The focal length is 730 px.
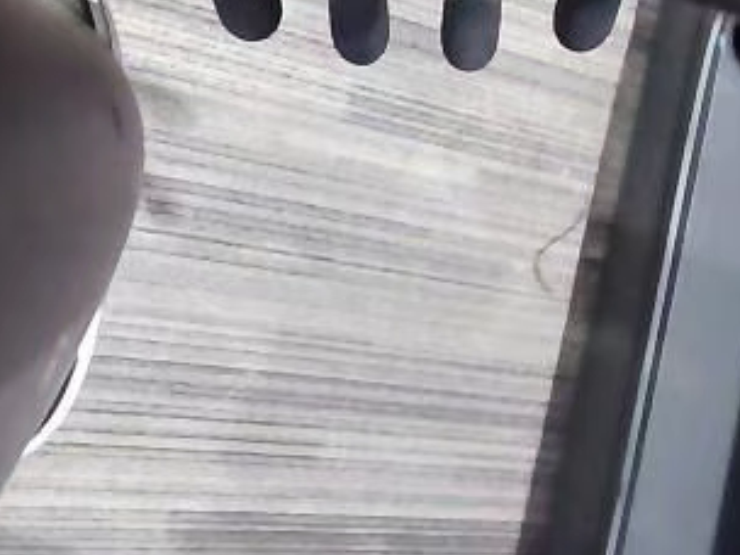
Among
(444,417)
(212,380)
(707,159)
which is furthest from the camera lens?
(444,417)

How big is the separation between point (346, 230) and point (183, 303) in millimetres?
136

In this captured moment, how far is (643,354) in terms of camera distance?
55.6 cm

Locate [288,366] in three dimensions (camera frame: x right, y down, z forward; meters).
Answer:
(-0.063, 0.070, 0.608)

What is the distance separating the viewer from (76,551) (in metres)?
0.58

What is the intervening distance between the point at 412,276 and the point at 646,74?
0.28 m

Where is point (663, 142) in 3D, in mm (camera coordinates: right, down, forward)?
(242, -111, 582)

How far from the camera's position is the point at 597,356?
2.127 feet

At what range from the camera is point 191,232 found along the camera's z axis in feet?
1.88

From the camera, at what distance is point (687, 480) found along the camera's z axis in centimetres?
57.7

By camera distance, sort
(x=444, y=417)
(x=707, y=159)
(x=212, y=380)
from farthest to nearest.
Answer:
(x=444, y=417), (x=212, y=380), (x=707, y=159)

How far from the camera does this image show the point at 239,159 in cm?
57.2

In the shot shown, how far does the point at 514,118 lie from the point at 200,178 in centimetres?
26.8

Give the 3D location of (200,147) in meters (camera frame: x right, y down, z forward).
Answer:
(-0.125, -0.099, 0.564)

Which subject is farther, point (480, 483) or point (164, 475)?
point (480, 483)

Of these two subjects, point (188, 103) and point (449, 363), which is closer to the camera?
point (188, 103)

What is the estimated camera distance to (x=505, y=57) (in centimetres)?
61.8

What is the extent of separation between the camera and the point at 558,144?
64.5 centimetres

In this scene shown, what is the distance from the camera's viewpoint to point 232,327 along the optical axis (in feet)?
1.94

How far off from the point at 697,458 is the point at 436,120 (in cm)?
34.5

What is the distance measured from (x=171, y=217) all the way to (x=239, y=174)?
0.194 ft

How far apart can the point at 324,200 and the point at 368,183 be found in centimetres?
3.9

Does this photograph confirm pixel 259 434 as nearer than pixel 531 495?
Yes
